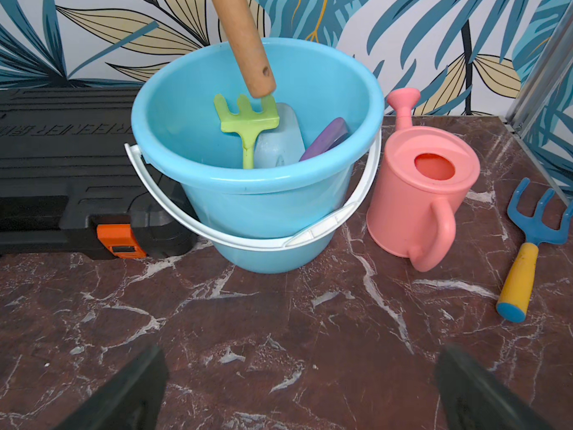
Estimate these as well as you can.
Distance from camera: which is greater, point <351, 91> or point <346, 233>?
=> Point <346, 233>
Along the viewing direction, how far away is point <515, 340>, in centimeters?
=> About 29.1 cm
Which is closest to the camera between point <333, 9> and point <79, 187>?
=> Point <79, 187>
